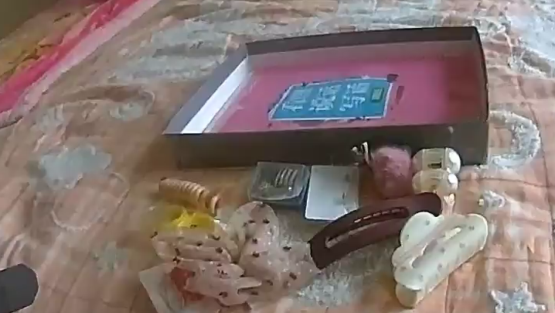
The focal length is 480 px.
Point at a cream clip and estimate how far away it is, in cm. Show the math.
Location: (434, 246)
Edge pixels: (408, 220), (451, 271)
Apparent size = √((451 - 408)² + (271 - 220)²) = 67 px
Real size ≈ 4.4 cm
Depth = focal length × real size / apparent size = 480 × 4.4 / 67 = 31.5 cm
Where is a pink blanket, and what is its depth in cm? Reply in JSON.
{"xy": [9, 79], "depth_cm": 84.5}
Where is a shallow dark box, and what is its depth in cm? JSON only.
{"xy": [460, 128], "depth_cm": 36.4}
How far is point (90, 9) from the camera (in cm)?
121.4
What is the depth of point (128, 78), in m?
0.689
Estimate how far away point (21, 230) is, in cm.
43.1
